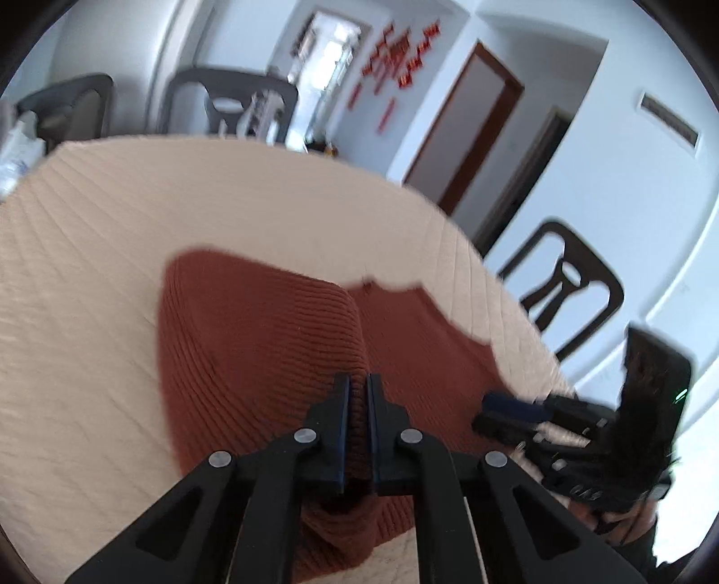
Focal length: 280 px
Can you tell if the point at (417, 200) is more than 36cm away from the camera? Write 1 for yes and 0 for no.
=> 1
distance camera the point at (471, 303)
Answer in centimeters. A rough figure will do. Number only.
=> 36
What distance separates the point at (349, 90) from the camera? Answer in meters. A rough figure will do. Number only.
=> 2.74
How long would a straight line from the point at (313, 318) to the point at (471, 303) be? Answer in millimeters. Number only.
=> 282
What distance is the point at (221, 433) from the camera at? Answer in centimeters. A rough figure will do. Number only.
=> 11
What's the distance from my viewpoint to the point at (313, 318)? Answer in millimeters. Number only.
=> 151
